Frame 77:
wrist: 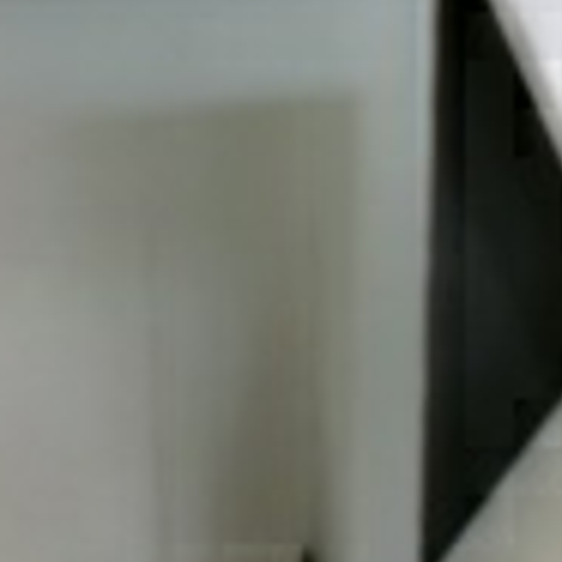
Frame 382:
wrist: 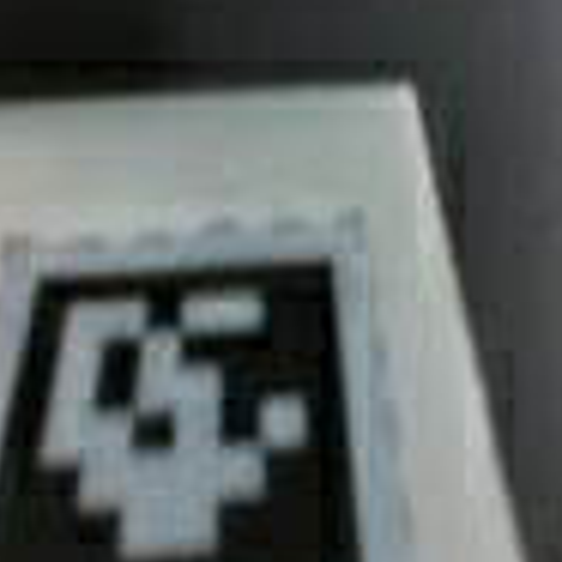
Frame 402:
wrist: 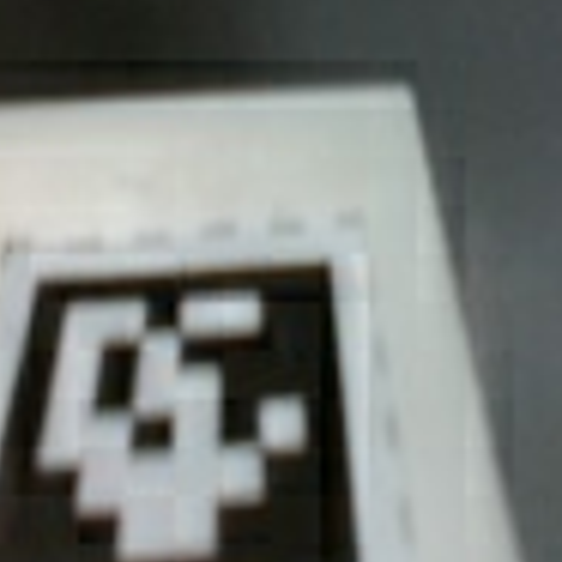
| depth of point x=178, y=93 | 134 mm |
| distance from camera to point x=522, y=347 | 147 mm |
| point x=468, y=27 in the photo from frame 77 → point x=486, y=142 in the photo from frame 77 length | 14 mm |
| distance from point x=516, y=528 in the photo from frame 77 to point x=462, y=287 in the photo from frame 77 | 30 mm |
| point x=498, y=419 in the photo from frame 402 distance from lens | 151 mm |
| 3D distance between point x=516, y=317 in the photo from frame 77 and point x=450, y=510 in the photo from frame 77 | 27 mm |
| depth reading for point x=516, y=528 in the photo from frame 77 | 195 mm |
